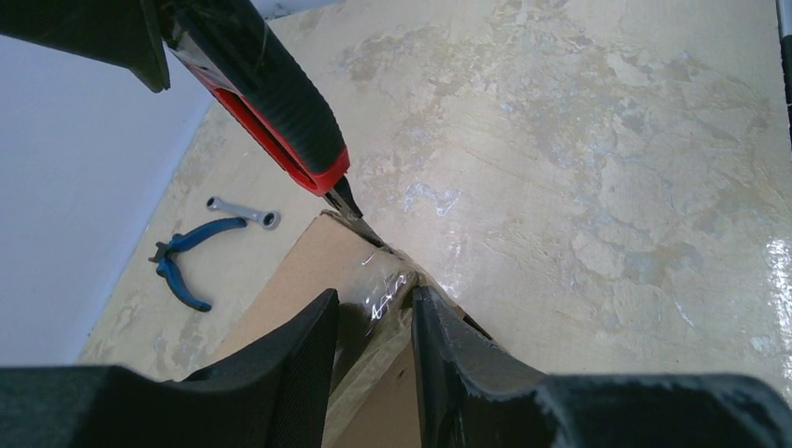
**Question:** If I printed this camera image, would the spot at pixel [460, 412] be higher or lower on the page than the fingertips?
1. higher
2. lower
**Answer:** 2

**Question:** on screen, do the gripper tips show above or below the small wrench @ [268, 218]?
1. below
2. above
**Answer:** 1

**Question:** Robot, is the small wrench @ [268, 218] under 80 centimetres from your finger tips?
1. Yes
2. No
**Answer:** 1

